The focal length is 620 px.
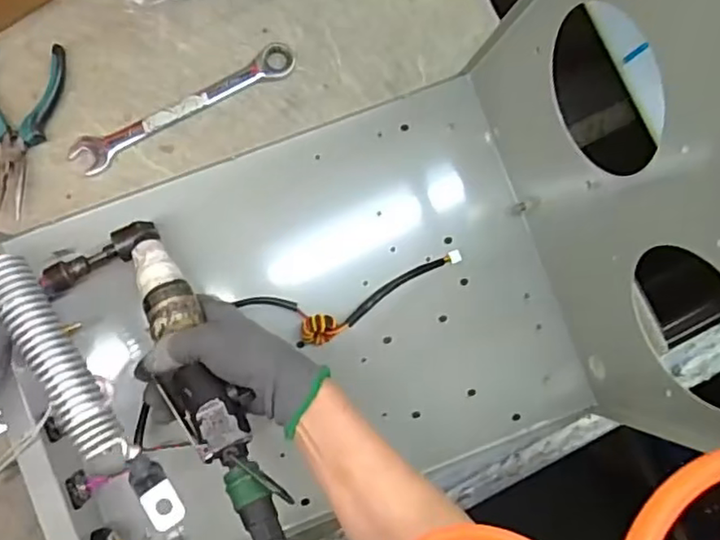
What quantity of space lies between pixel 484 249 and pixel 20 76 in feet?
1.484

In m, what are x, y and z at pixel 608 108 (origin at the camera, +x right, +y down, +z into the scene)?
(0.157, -0.104, 0.424)

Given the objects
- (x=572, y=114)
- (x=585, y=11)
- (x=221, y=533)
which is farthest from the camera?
(x=221, y=533)

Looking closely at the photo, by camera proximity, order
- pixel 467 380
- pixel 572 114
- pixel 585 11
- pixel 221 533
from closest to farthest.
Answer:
pixel 585 11, pixel 572 114, pixel 221 533, pixel 467 380

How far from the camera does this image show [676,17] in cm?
34.6

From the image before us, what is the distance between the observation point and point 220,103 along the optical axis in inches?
22.35

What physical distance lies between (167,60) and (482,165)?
30.5cm

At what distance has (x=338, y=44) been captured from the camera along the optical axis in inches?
23.31

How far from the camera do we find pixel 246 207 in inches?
21.90

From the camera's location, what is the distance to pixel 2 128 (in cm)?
51.9

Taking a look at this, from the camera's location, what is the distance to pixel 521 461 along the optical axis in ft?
1.970

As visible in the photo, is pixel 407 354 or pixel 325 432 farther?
pixel 407 354

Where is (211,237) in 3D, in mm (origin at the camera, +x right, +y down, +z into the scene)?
(-137, -29, 553)

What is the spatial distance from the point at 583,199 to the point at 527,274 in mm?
93

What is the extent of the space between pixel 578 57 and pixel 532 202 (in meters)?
0.157

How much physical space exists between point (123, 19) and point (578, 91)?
15.58 inches

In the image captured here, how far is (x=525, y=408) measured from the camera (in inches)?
23.35

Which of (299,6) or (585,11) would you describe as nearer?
(585,11)

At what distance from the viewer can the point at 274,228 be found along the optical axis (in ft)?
1.844

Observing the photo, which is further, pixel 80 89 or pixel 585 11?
pixel 80 89

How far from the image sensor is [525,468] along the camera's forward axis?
600mm

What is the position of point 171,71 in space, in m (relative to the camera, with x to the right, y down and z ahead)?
(-0.178, -0.185, 0.566)

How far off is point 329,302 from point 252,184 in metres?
0.127
